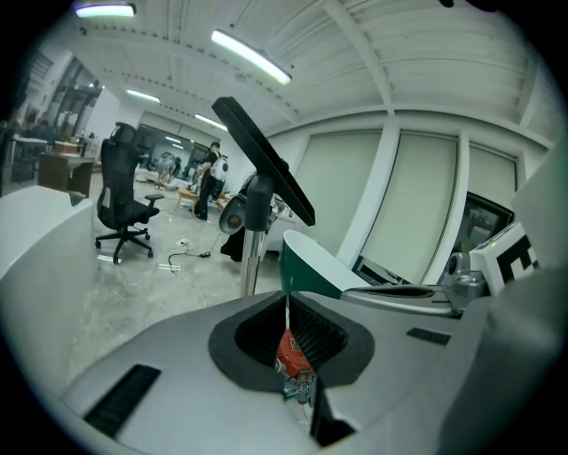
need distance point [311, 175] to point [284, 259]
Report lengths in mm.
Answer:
Roughly 1766 mm.
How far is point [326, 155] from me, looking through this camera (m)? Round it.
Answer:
Roughly 2.24 m.
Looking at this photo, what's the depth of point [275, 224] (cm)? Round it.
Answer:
Roughly 194 cm.
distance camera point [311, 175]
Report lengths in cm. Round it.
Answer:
Roughly 242 cm.
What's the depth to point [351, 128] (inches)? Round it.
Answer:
Roughly 73 in.
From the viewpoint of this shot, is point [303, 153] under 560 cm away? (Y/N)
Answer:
Y.
